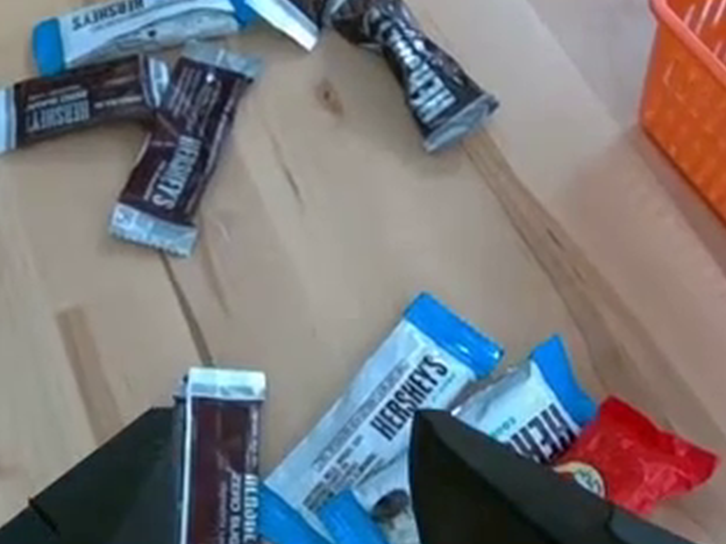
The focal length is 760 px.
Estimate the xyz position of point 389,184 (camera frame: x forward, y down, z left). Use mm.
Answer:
(289, -32, -9)

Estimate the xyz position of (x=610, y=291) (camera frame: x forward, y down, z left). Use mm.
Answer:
(274, 7, -83)

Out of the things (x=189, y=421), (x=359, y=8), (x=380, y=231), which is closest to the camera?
(x=189, y=421)

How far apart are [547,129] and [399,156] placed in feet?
0.19

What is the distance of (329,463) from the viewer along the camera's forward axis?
0.768 feet

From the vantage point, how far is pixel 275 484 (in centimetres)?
23.3

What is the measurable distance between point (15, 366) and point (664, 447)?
21.2 centimetres

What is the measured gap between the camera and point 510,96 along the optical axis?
1.008 feet

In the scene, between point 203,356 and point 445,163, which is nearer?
point 203,356

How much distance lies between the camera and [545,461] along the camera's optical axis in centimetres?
23.8

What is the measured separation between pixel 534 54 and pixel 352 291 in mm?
124

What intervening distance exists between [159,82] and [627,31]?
18.5 centimetres

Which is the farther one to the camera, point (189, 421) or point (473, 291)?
point (473, 291)

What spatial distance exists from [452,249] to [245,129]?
0.09 metres

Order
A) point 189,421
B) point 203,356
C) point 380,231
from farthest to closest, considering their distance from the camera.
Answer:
1. point 380,231
2. point 203,356
3. point 189,421

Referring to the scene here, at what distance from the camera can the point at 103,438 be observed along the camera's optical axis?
244mm

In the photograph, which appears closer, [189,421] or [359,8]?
[189,421]

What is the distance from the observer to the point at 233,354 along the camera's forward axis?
259 millimetres

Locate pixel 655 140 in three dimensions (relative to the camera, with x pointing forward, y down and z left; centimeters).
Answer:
(29.7, -4.7, -10.4)

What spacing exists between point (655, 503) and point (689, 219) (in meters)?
0.10

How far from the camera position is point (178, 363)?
25.6cm

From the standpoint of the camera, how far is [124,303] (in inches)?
10.42

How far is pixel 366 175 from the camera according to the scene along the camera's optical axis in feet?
0.95
